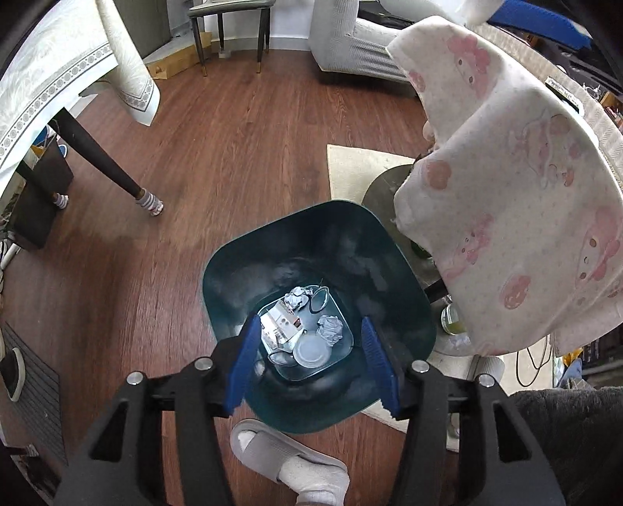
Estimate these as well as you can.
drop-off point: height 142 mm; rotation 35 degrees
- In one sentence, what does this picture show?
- It shows a top-down view of black grippers with blue tips over a dark bin holding a few small items, in a room with a wood-look floor.
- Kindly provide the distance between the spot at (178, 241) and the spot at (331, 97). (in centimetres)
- Just about 84.5 cm.
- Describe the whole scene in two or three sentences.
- A dark green bin stands on a reddish-brown wood-look floor, with a few small items such as crumpled pieces and a round clear object inside it. Two black gripper arms with blue tips reach in from the bottom of the view, near a foot in a grey slipper. Around them are a table with a pale cloth, a chair at the back, and a pale cloth with a pink character print on the right.
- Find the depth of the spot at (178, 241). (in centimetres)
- Around 54.4 cm.
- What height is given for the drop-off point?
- The drop-off point's height is given as 142 mm.
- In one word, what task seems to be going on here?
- Tidying
